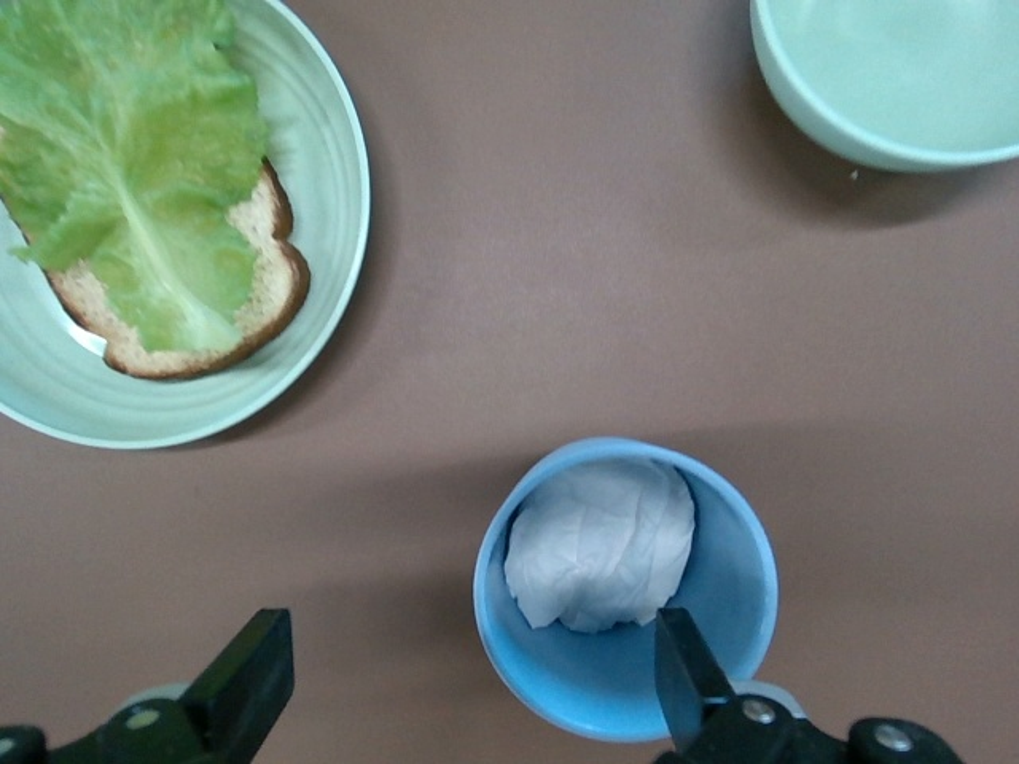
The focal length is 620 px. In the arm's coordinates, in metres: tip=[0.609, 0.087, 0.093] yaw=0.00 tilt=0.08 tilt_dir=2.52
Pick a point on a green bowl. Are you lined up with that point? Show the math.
Green bowl: pixel (903, 86)
Where the gripper would land: (481, 604)
Offset right in the image ≈ 0.162 m
Offset up in the image ≈ 0.175 m
Image right, in the arm's axes = (cos(yaw), sin(yaw)) = (cos(0.00), sin(0.00)) = (1.000, 0.000)
Image up, in the arm's axes = (-sin(yaw), cos(yaw)) = (0.000, 1.000)
Move = offset right × image right + offset up × image up = 0.162 × (1.000, 0.000) + 0.175 × (0.000, 1.000) = (0.162, 0.175) m
Target = tip + move = (0.609, 0.087) + (0.162, 0.175) = (0.771, 0.262) m
Length of the move = √(0.162² + 0.175²) = 0.238 m
Lined up (within 0.02 m)? 0.238 ≥ 0.02, so no
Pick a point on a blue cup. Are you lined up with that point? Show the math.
Blue cup: pixel (589, 683)
Where the gripper would land: (481, 604)
Offset right in the image ≈ 0.031 m
Offset up in the image ≈ -0.027 m
Image right, in the arm's axes = (cos(yaw), sin(yaw)) = (cos(0.00), sin(0.00)) = (1.000, 0.000)
Image up, in the arm's axes = (-sin(yaw), cos(yaw)) = (0.000, 1.000)
Move = offset right × image right + offset up × image up = 0.031 × (1.000, 0.000) + (-0.027) × (0.000, 1.000) = (0.031, -0.027) m
Target = tip + move = (0.609, 0.087) + (0.031, -0.027) = (0.640, 0.060) m
Length of the move = √(0.031² + (-0.027)²) = 0.041 m
Lined up (within 0.02 m)? 0.041 ≥ 0.02, so no
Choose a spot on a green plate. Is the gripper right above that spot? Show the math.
Green plate: pixel (58, 389)
Where the gripper would land: (481, 604)
Offset right in the image ≈ -0.188 m
Offset up in the image ≈ 0.062 m
Image right, in the arm's axes = (cos(yaw), sin(yaw)) = (cos(0.00), sin(0.00)) = (1.000, 0.000)
Image up, in the arm's axes = (-sin(yaw), cos(yaw)) = (0.000, 1.000)
Move = offset right × image right + offset up × image up = -0.188 × (1.000, 0.000) + 0.062 × (0.000, 1.000) = (-0.188, 0.062) m
Target = tip + move = (0.609, 0.087) + (-0.188, 0.062) = (0.421, 0.149) m
Length of the move = √((-0.188)² + 0.062²) = 0.198 m
Lined up (within 0.02 m)? 0.198 ≥ 0.02, so no
